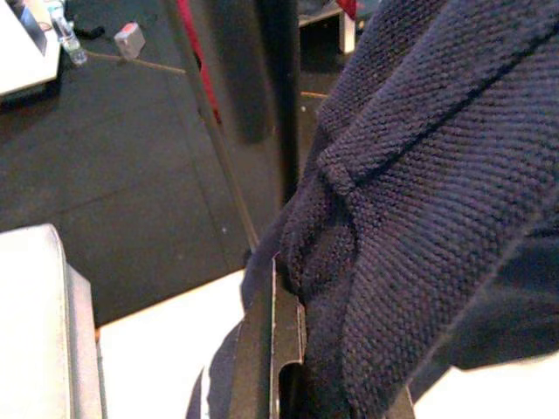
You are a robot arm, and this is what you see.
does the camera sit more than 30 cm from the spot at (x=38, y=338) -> yes
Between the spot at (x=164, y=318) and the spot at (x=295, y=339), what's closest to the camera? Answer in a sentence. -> Of the spot at (x=164, y=318) and the spot at (x=295, y=339), nearest the camera position is the spot at (x=295, y=339).
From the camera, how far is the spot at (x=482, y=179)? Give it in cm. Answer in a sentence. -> The spot at (x=482, y=179) appears at a camera distance of 5.3 cm.
